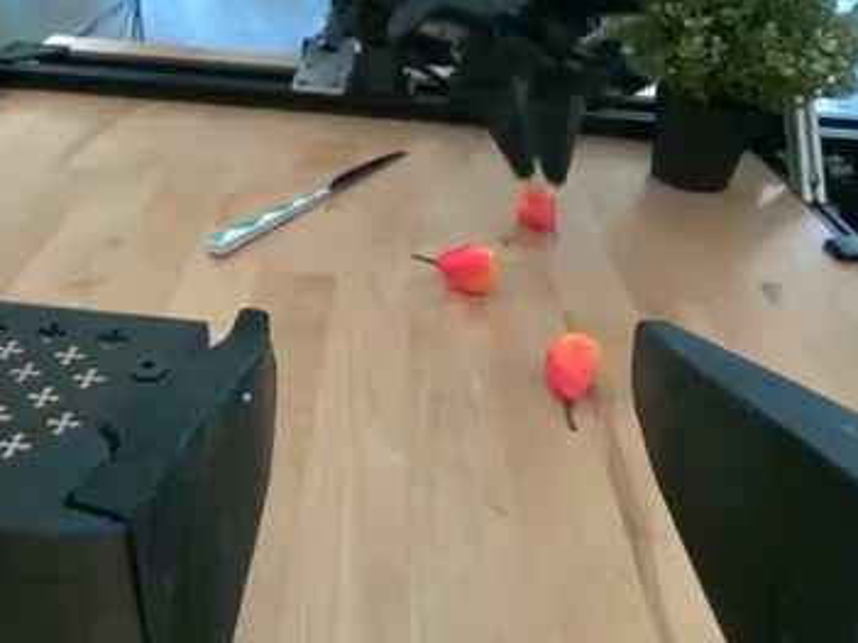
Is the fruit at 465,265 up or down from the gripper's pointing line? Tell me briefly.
It's down in the gripper's frame.

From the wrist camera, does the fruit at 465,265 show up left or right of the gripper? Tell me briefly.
Easy: right.

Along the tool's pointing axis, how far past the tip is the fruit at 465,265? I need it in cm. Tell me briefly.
That'd be 34.9 centimeters.

